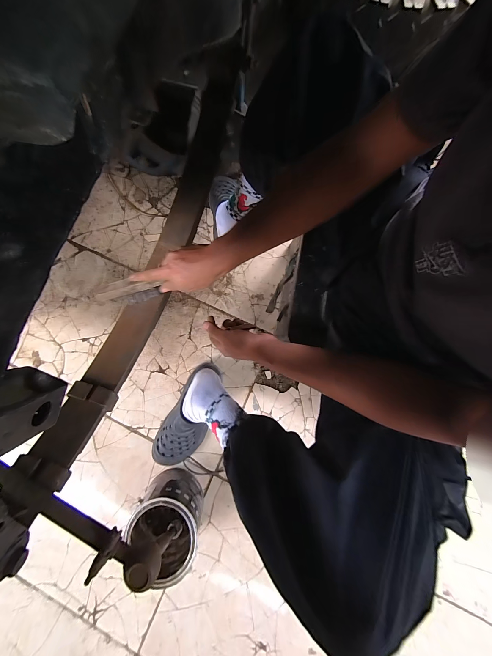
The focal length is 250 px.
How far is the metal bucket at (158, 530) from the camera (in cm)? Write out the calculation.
Endpoints: (171, 467), (154, 590)
Actual size ≈ 28.7 cm
Apparent size = √((171 - 154)² + (590 - 467)²) = 124 px
Depth = focal length · actual size / apparent size = 250 · 28.7 / 124 = 57.9 cm
